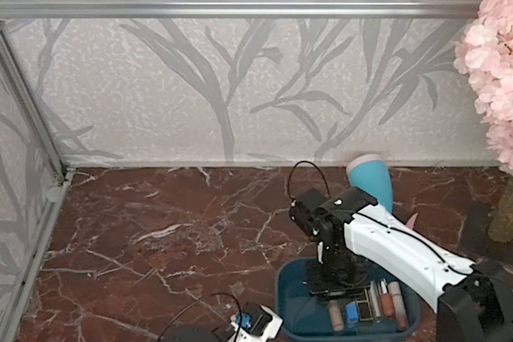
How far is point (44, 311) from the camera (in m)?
1.004
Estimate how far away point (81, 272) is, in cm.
105.9
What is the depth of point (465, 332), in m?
0.609
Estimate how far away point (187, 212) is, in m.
1.150
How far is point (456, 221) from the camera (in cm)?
113.9
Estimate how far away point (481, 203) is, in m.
1.173
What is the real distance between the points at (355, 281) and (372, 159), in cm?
33.8
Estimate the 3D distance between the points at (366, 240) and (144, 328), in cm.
47.9
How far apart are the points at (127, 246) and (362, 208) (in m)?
0.552
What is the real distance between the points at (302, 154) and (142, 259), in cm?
42.3
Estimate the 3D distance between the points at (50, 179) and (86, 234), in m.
0.237
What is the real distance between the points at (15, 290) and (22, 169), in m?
0.251
